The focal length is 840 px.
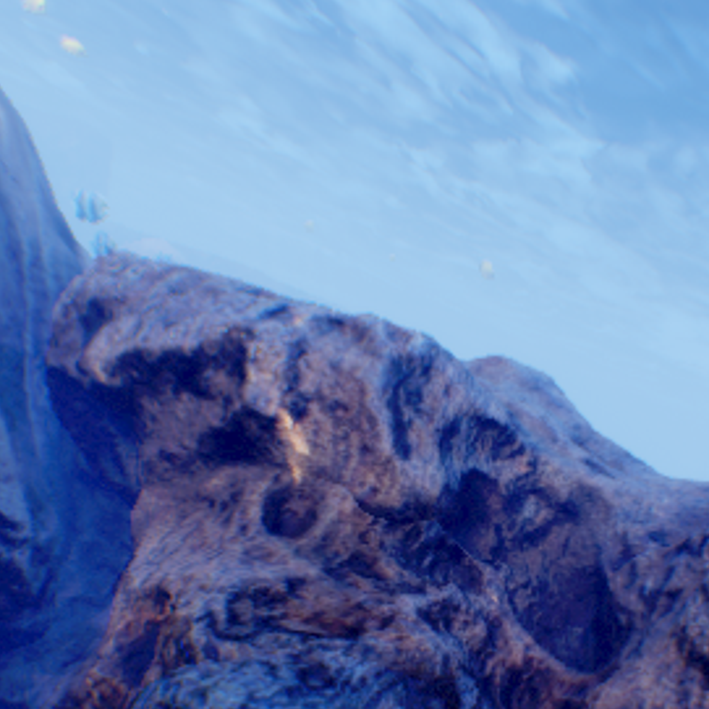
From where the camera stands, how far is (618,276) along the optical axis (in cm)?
4237

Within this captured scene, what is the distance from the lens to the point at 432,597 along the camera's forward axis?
3.58m

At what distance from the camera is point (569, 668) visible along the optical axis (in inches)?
147

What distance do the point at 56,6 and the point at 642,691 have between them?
38.0 metres

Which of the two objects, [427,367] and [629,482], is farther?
[629,482]

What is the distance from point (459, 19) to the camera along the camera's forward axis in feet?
76.6

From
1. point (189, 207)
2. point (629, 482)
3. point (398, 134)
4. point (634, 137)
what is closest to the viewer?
point (629, 482)

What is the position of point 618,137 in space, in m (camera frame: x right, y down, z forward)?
(8.02, -6.23, 26.11)

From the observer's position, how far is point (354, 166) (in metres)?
42.0

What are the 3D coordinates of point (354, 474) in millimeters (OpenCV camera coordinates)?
(12, 596, 4035)

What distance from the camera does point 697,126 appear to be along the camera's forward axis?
76.3 feet

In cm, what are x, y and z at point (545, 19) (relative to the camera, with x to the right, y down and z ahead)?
(466, -759, 2143)

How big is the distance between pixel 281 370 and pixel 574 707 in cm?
209

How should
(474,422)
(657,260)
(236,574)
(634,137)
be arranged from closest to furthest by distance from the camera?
(236,574)
(474,422)
(634,137)
(657,260)

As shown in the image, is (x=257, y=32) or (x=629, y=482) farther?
(x=257, y=32)

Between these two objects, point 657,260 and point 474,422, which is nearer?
point 474,422

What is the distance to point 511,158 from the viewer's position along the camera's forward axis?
1256 inches

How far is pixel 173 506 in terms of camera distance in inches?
178

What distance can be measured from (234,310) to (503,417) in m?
1.53

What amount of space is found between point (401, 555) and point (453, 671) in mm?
839

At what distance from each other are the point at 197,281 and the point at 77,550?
315 centimetres

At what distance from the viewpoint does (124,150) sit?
205 ft

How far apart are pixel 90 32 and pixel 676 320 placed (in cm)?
3136
